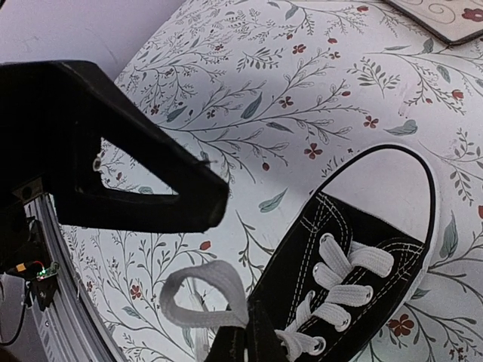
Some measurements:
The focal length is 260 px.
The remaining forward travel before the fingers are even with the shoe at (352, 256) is 1.1 in.
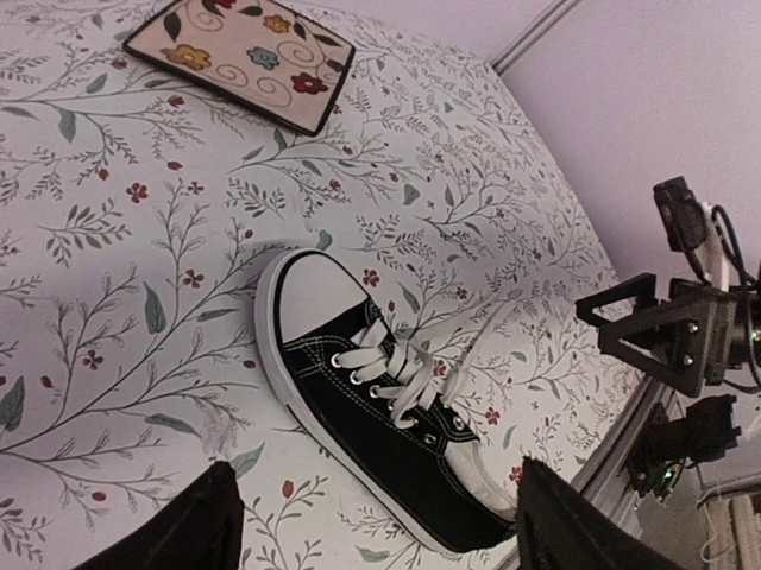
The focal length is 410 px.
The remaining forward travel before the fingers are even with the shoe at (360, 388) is 5.3 in.
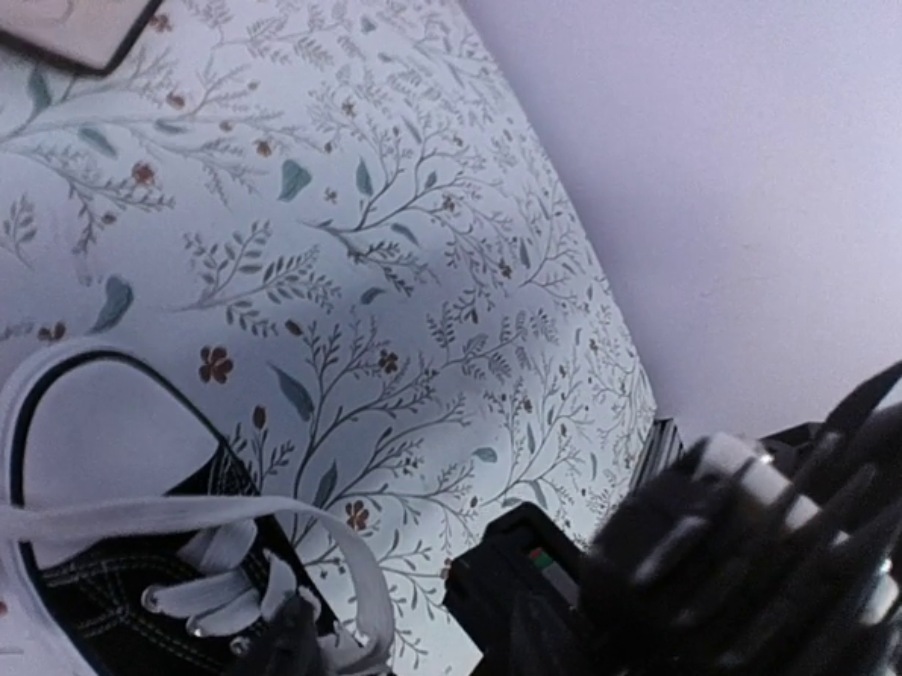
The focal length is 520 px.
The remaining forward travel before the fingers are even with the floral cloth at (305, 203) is 8.6 in.
